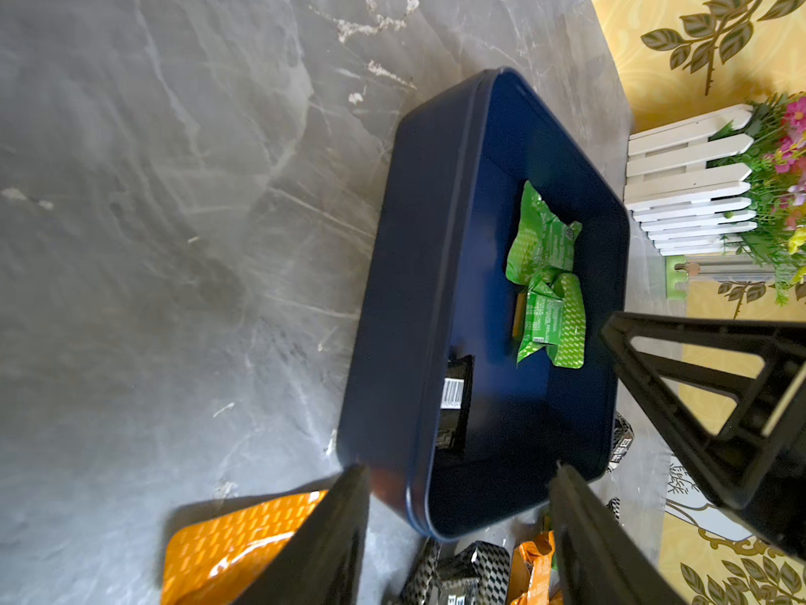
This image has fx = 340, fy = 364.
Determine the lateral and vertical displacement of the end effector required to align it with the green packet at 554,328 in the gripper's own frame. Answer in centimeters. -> right 7.8 and down 5.3
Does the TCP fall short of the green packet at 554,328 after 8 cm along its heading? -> Yes.
